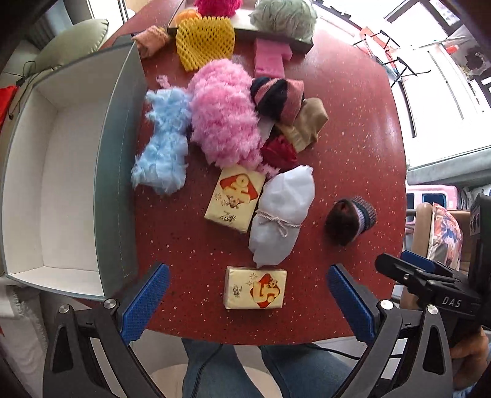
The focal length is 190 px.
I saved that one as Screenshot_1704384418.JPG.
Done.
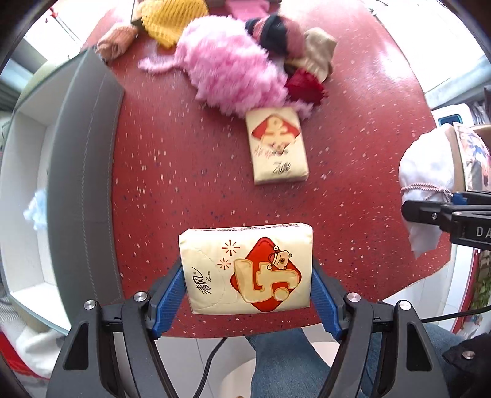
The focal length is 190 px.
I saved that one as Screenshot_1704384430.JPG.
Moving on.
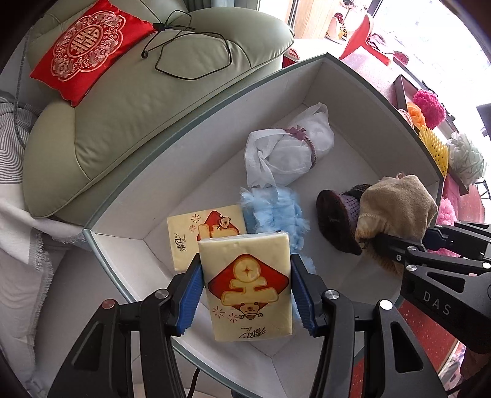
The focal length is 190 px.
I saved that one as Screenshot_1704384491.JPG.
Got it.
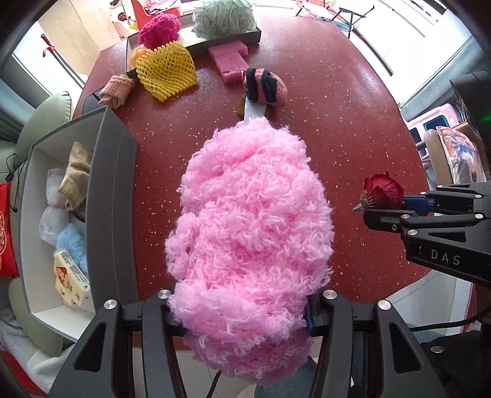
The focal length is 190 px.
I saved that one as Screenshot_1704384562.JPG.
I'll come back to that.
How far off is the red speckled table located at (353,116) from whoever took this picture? 273 millimetres
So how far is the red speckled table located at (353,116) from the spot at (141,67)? 387 millimetres
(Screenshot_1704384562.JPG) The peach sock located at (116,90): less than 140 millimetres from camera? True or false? False
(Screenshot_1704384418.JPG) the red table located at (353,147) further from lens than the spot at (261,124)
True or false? True
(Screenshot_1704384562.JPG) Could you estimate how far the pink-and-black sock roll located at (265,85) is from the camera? 212 millimetres
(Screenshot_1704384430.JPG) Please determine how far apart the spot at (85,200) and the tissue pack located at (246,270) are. 157 millimetres
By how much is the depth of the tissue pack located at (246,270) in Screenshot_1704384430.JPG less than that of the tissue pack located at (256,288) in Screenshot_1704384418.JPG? 127 millimetres
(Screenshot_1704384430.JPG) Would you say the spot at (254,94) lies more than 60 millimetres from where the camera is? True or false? True
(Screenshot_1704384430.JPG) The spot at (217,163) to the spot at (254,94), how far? 77 millimetres
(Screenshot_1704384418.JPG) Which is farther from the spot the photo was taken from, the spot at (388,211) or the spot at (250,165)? The spot at (388,211)
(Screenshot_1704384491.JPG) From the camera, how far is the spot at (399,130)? 146 millimetres
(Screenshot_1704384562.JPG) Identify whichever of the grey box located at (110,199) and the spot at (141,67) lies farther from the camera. The spot at (141,67)
